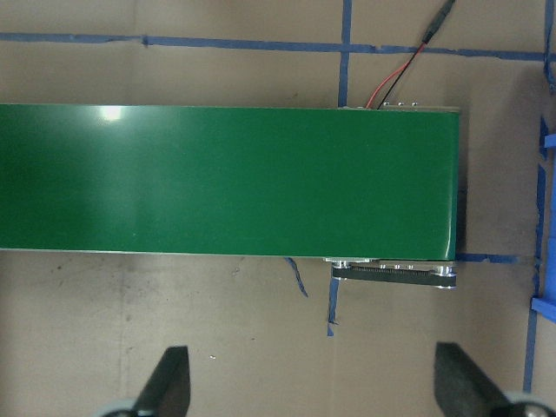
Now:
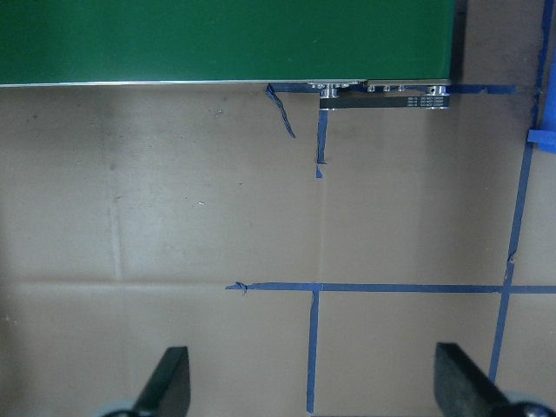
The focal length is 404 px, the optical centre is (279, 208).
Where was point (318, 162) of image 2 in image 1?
[329, 320]
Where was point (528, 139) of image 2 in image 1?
[532, 306]
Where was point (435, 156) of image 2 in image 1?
[443, 319]
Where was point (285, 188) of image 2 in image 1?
[296, 345]
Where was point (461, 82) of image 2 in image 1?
[465, 251]
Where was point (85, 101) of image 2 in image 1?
[110, 255]
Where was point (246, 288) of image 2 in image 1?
out of view
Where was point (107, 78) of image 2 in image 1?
[136, 249]
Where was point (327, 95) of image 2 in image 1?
[339, 266]
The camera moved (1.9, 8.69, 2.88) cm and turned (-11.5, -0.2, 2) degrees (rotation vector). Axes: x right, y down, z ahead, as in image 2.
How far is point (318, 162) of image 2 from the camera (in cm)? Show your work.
Match in image 1: (329, 320)
Lens distortion: small
With the camera's turn undone = (329, 320) rotated by (11.5, 0.2, -2) degrees = (331, 235)
Shift in y = 235 - 162 = 73 px
Pixels from centre = 235 - 208 = 27 px
Depth = (focal length * move down - pixels from centre * move ahead) / shift = (404 * 8.69 - 27 * 2.88) / 73 = (3510.76 - 77.76) / 73 = 3433 / 73 = 47.0 cm
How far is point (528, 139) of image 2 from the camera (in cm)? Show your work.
Match in image 1: (532, 306)
Lens distortion: small
With the camera's turn undone = (532, 306) rotated by (11.5, 0.2, -2) degrees = (529, 215)
Shift in y = 215 - 139 = 76 px
Pixels from centre = 215 - 208 = 7 px
Depth = (focal length * move down - pixels from centre * move ahead) / shift = (404 * 8.69 - 7 * 2.88) / 76 = (3510.76 - 20.16) / 76 = 3490.6 / 76 = 45.9 cm
